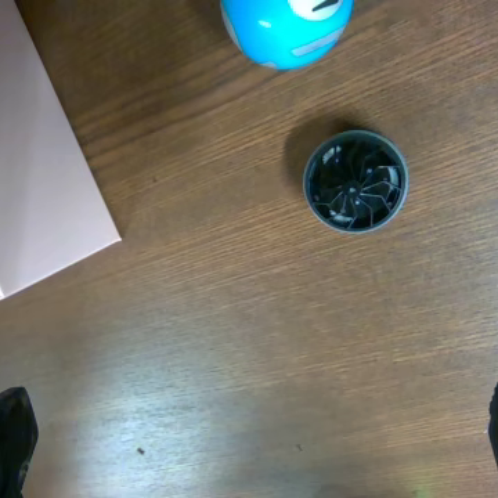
does the blue ball fall within 300 mm of gripper tips yes
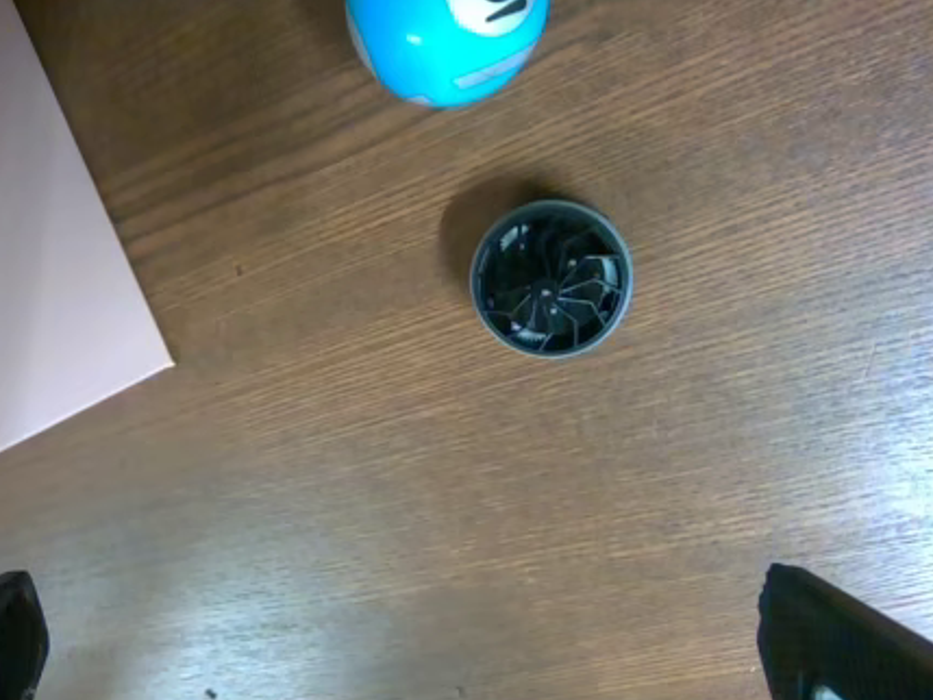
does the blue ball fall within 90 mm of gripper tips no
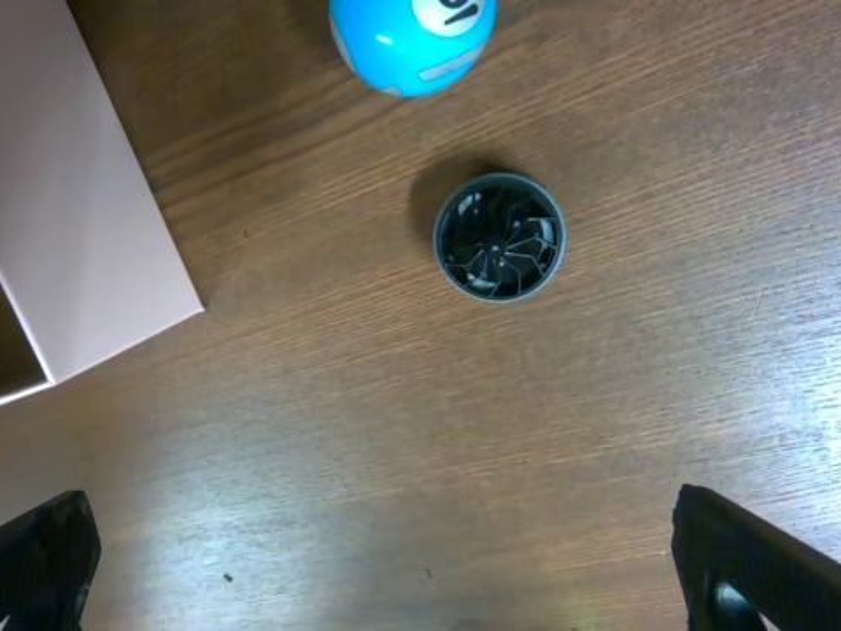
does the blue ball fall within 90 mm of gripper tips no
